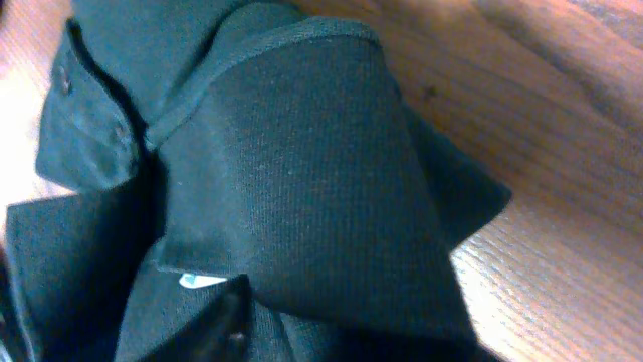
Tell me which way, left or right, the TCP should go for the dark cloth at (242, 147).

left

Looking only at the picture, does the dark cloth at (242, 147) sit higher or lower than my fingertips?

higher

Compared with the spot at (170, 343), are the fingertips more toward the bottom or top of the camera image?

top

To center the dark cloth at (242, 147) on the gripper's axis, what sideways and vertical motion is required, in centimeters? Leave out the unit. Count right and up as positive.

-1.9, 4.4

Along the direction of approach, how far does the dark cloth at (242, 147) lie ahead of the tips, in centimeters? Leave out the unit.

0.7

